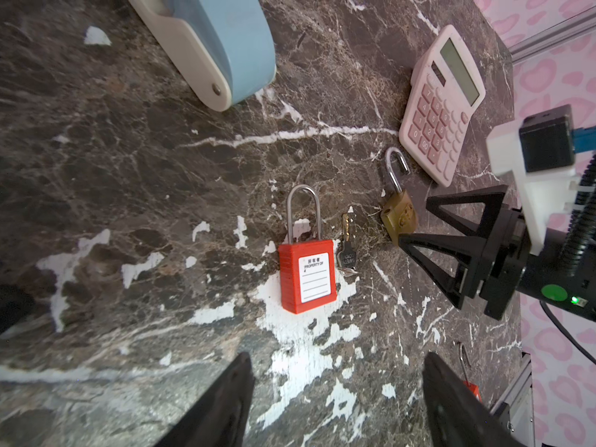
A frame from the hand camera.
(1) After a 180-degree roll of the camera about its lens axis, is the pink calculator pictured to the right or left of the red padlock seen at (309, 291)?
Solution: Left.
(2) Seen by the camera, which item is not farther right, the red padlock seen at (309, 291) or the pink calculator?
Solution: The red padlock.
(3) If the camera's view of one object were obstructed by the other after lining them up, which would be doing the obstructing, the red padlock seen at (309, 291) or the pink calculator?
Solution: The red padlock.
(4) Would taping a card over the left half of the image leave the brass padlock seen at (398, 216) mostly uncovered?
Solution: Yes.
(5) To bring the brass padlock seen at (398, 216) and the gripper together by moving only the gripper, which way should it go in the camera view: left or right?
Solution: Right.
